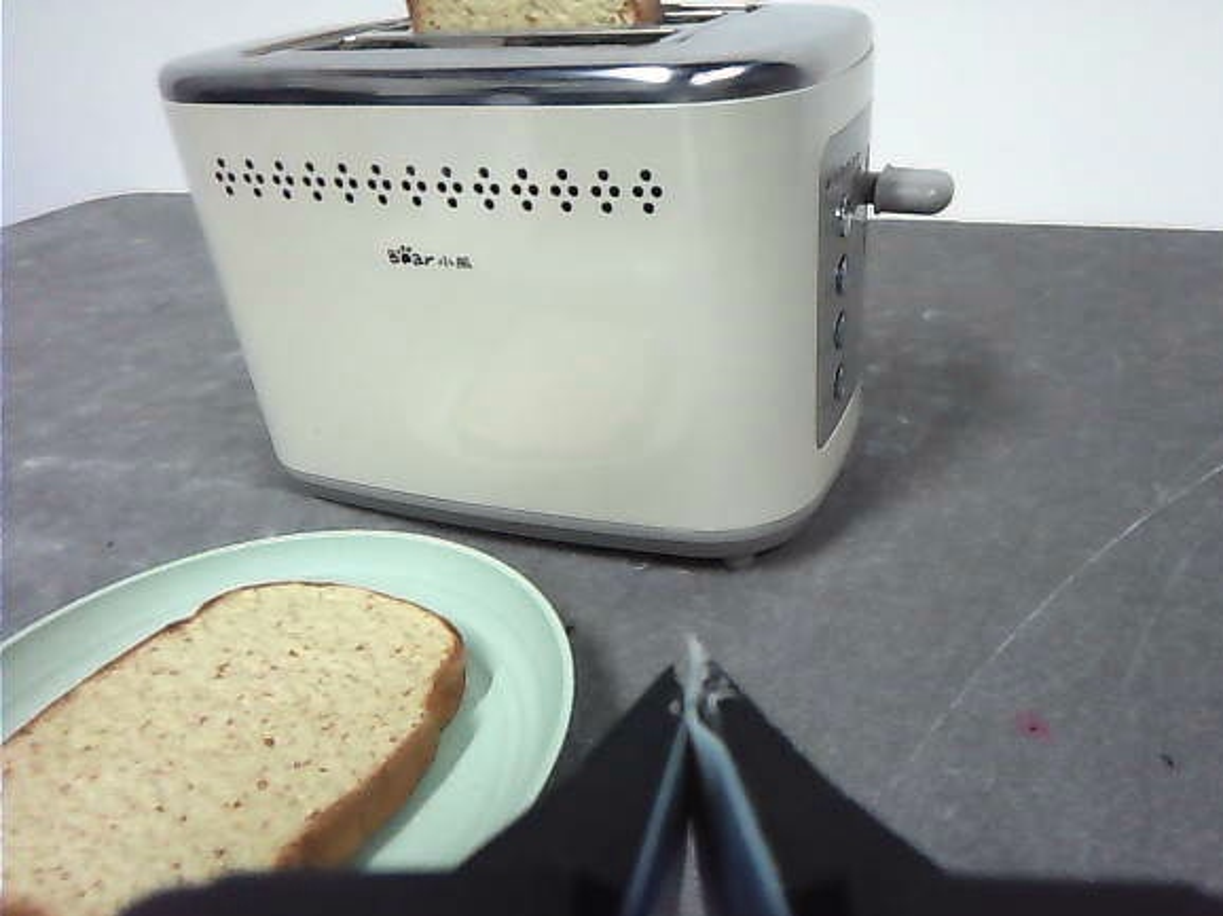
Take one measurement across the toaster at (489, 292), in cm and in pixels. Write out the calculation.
Actual span: about 24.4 cm
Opposite edges: (228, 307), (862, 272)
Span in pixels = sqrt((862 - 228)^2 + (307 - 272)^2) = 635 px
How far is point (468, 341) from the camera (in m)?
0.335
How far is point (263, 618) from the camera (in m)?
0.322
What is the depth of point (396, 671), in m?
0.299
